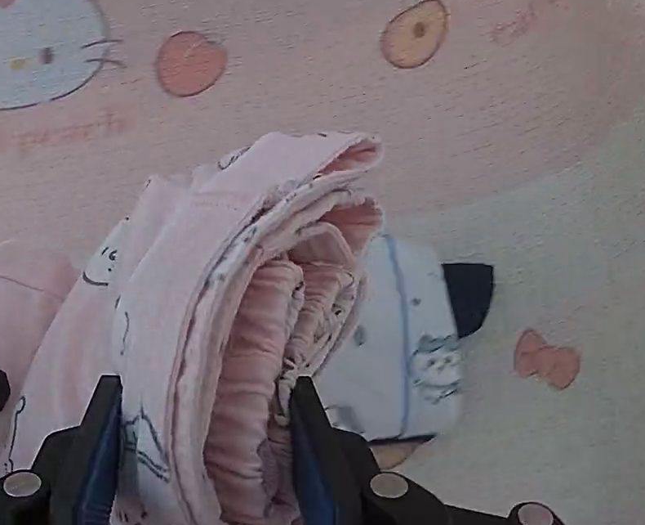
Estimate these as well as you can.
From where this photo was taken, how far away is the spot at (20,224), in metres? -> Around 0.416 m.
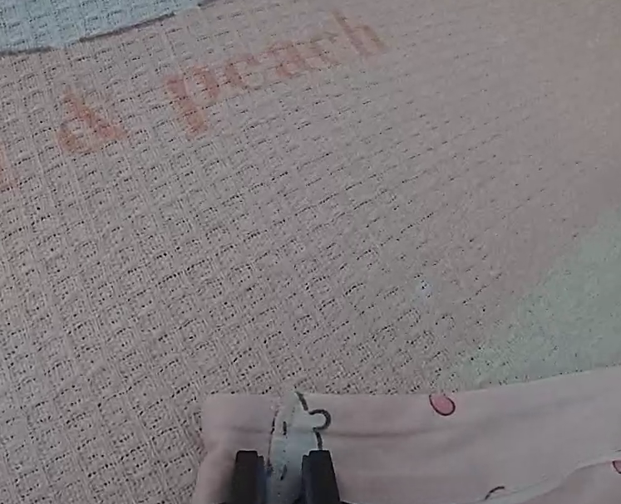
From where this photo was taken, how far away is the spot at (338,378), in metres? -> Around 0.135 m.
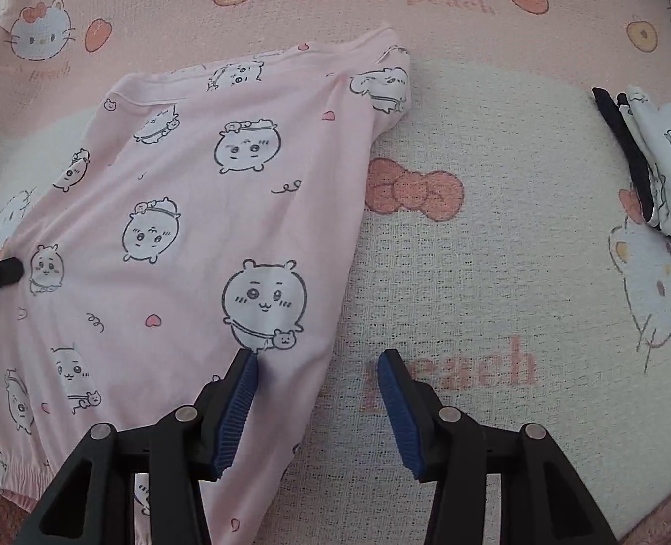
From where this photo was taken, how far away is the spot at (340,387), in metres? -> Around 0.124 m.
